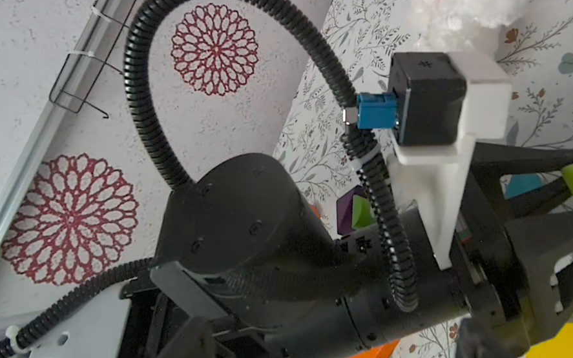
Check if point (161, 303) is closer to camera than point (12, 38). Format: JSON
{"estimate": true}
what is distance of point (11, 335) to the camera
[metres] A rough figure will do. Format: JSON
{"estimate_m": 0.29}
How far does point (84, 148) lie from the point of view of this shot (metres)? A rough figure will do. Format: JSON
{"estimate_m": 0.80}
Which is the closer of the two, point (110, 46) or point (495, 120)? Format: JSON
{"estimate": "point (495, 120)"}
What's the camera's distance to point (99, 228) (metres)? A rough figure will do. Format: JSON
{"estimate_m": 0.83}
